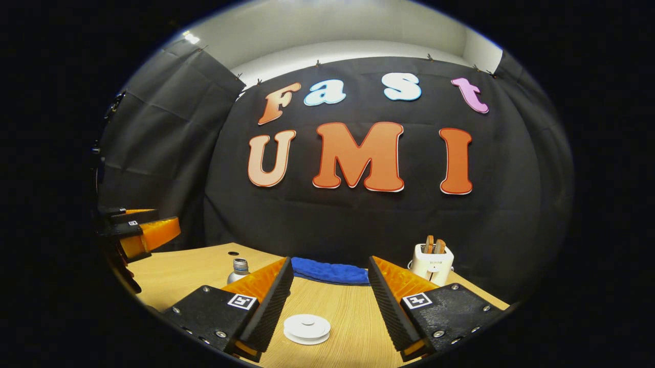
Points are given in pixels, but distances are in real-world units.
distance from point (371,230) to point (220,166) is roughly 100.4 cm
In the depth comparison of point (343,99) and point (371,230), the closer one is point (371,230).
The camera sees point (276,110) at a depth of 87.2 cm.
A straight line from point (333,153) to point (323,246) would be 44.9 cm long.
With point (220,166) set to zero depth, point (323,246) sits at -25.4 cm.
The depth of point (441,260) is 31.9 cm.
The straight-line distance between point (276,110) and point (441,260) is 113.6 cm.
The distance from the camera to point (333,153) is 67.1 cm.
